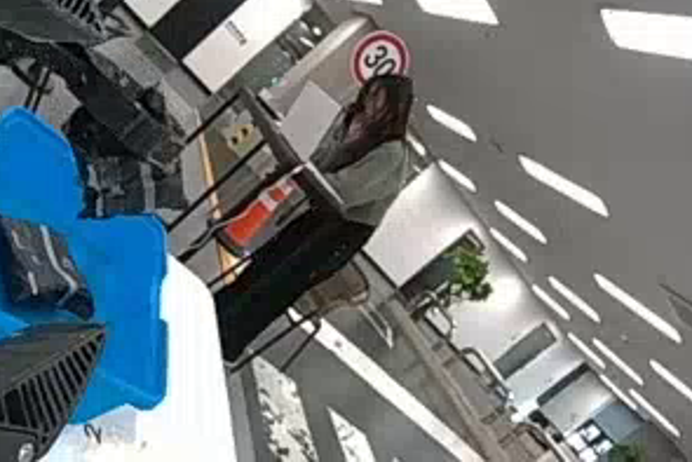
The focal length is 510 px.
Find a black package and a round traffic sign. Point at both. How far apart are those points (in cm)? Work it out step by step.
Black package: at (43, 280), depth ~ 46.0 cm
Round traffic sign: at (381, 57), depth ~ 377.6 cm
Gap across the image ~ 132.9 cm
Depth gap = 377.6 - 46.0 = 331.6 cm
Distance = sqrt(gap across the image**2 + depth gap**2) = sqrt(132.9**2 + 331.6**2) = 357.2 cm
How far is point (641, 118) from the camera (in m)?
3.29
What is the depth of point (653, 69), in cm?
287.0
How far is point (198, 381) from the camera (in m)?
0.62
